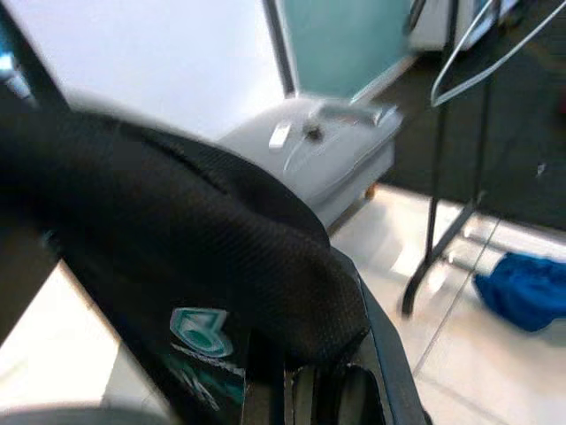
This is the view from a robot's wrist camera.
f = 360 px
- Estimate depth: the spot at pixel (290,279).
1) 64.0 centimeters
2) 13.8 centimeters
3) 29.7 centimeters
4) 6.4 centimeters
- 4
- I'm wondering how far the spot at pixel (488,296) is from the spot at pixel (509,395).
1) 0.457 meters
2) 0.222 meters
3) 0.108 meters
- 2
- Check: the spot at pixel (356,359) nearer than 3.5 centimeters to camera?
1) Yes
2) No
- 2
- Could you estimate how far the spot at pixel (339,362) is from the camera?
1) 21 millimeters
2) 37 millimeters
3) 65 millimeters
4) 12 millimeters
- 3
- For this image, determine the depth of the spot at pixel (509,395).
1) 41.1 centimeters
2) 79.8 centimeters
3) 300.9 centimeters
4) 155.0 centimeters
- 2
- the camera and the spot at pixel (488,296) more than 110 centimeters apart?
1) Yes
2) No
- 2
